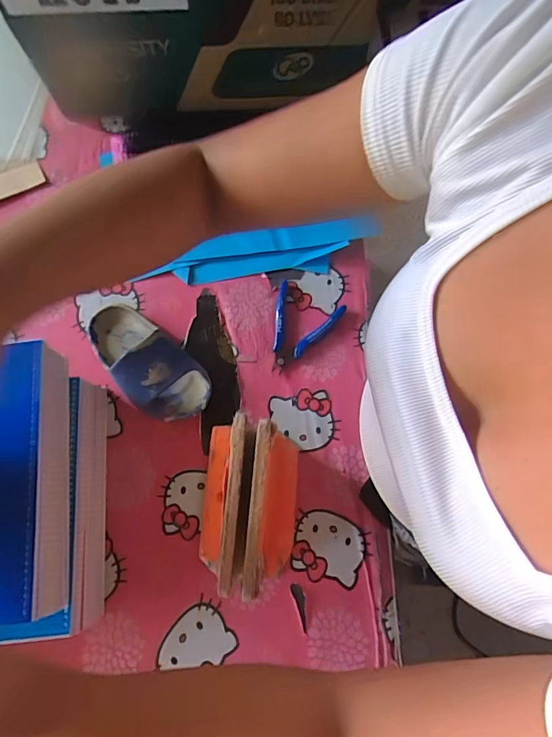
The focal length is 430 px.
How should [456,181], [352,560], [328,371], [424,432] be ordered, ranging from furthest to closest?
[328,371] > [352,560] > [424,432] > [456,181]

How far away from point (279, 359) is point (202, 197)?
265mm

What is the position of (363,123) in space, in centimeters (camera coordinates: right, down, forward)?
(4.9, -13.5, 23.6)

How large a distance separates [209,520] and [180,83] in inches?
23.33

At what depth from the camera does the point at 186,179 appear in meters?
0.284

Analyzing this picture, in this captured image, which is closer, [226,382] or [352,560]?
[352,560]

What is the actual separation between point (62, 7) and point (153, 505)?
0.591 m

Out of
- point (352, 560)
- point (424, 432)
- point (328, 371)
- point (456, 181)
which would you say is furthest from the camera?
point (328, 371)

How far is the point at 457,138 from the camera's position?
0.665 feet

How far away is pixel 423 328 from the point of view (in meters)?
0.256

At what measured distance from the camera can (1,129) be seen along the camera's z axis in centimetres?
86.5

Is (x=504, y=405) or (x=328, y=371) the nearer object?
(x=504, y=405)

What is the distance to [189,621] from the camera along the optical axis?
45.3cm

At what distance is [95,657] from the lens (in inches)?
17.56

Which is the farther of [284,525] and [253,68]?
[253,68]

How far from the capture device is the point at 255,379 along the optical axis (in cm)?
52.7

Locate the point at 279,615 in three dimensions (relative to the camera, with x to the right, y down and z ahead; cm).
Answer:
(0.4, 26.4, 45.8)

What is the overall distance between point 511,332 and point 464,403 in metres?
0.049

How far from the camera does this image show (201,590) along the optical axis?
463 mm

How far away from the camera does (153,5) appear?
0.504m

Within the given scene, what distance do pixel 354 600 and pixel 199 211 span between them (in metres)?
0.416

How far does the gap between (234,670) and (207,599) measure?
7.16 inches

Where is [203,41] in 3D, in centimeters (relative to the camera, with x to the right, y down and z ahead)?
(-9.6, -42.8, 56.1)
